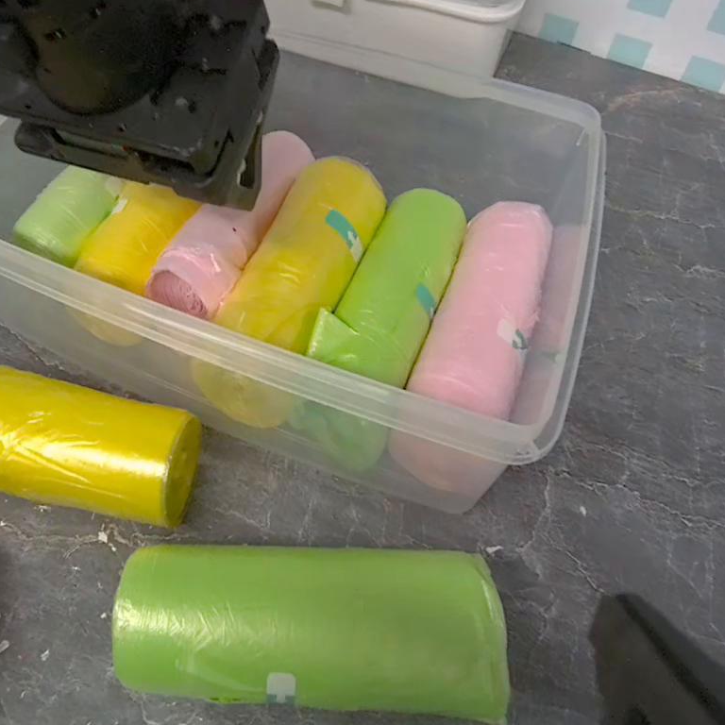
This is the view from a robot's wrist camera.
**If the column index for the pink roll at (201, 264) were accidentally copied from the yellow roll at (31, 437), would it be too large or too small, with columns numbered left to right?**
too small

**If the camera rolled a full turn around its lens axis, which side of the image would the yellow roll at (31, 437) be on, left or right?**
left

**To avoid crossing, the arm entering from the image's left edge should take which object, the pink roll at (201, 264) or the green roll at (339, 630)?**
the pink roll

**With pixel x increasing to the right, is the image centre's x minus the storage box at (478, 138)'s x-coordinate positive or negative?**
negative

